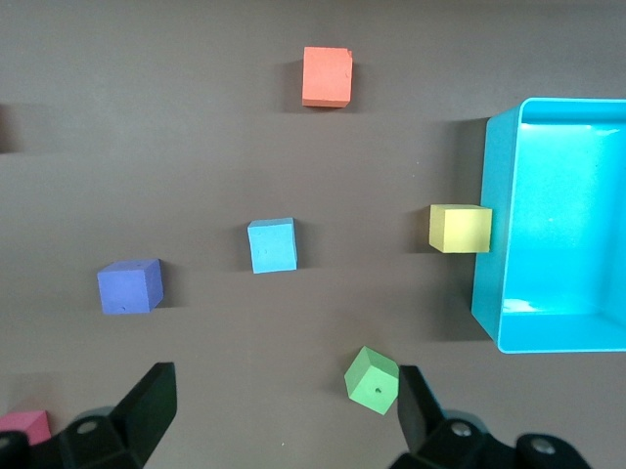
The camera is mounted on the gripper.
- How far back from the lens is the blue block seen at <273, 244>? Give it in cm. Round it. Number only.
= 49
- How far back from the lens is the tilted green block seen at <373, 380>? Give it in cm. Round it. Number only.
= 54
- How far back from the lens is the spot at pixel <572, 350>? Give it in cm. Round it. Number only.
= 49
- How far back from the lens is the spot at pixel <105, 299>? Give it in cm. Round it. Number only.
= 50
- How far back from the lens is the spot at pixel <147, 15>? Give it in cm. Round it. Number only.
= 49
- How far back from the lens is the spot at pixel <315, 32>? Give it in cm. Round it. Number only.
= 50
